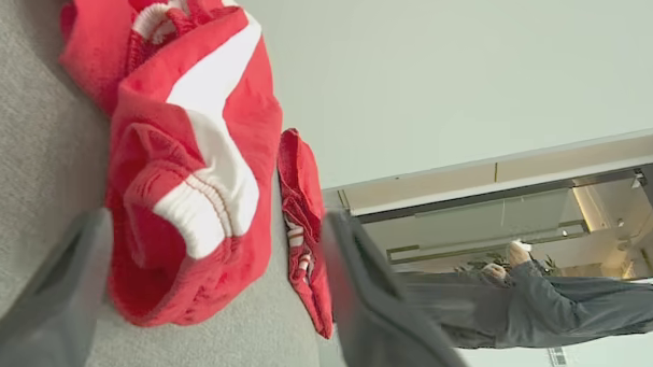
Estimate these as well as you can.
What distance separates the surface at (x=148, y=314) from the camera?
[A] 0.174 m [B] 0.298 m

A

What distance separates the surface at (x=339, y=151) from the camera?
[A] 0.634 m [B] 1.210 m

B

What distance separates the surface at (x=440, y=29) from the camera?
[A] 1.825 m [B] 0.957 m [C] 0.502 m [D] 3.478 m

B

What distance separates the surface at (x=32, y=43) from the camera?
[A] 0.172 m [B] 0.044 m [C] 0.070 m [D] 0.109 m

A

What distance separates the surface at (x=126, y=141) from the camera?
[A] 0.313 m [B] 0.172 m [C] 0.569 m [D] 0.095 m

B

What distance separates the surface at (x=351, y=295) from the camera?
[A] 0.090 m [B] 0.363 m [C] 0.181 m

A

